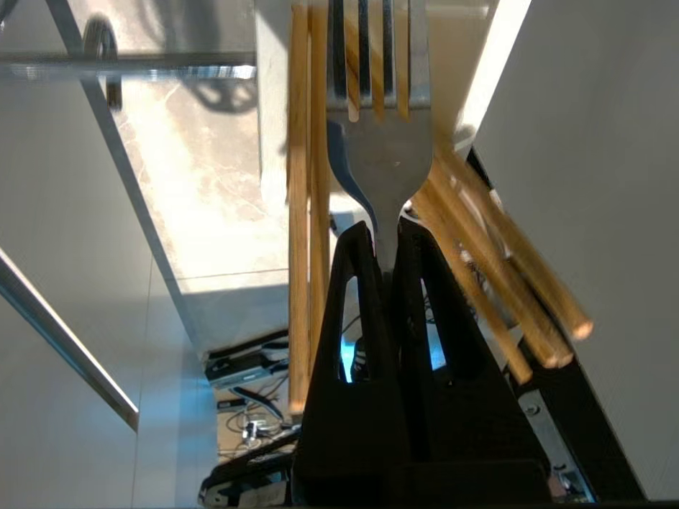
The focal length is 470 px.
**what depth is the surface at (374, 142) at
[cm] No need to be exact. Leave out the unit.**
12

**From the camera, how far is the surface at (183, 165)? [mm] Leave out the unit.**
864

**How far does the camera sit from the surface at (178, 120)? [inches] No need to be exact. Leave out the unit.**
31

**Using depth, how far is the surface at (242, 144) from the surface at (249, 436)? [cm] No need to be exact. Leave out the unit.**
143

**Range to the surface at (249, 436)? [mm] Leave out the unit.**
1909

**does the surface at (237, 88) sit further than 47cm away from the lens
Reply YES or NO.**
YES

